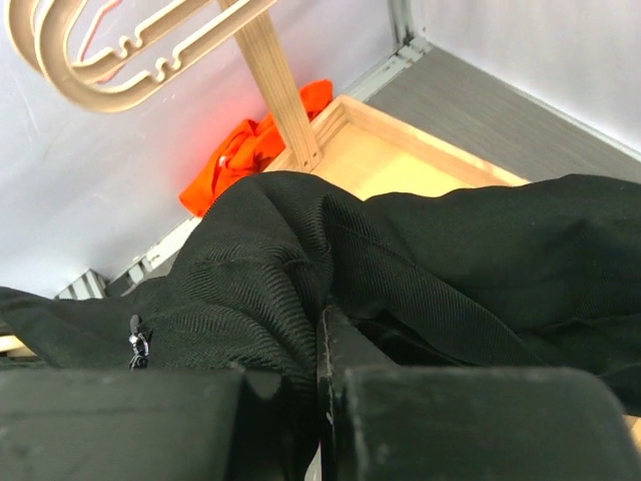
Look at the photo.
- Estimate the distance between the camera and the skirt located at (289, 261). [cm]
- Roughly 11.9 centimeters from the viewpoint.
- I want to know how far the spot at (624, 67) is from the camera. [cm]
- 52.4 centimeters or so.
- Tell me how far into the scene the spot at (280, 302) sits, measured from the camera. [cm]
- It's roughly 10.7 centimeters from the lens.
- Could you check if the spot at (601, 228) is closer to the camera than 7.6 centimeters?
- no
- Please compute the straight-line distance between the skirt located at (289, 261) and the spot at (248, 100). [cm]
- Just about 67.0 centimeters.
